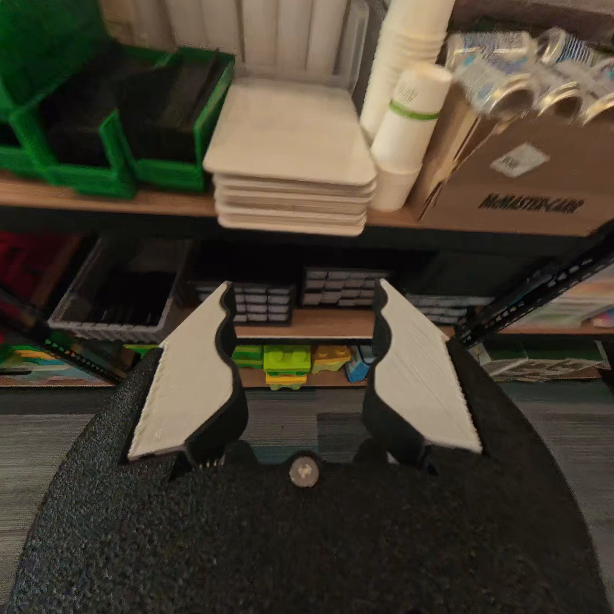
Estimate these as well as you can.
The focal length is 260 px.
what depth is the spot at (x=62, y=421) at

Approx. 1220 mm.

ok so the spot at (x=397, y=594) and the spot at (x=161, y=402), which one is further away from the camera in this shot

The spot at (x=161, y=402).

How far does the spot at (x=445, y=408) lie from the point of view of this shot?

Approx. 69 mm.

From where the camera sits, does the spot at (x=36, y=356) lie nearer than the spot at (x=406, y=262)?

No.

Camera-to-spot at (x=164, y=143) range?

Approx. 361 mm.

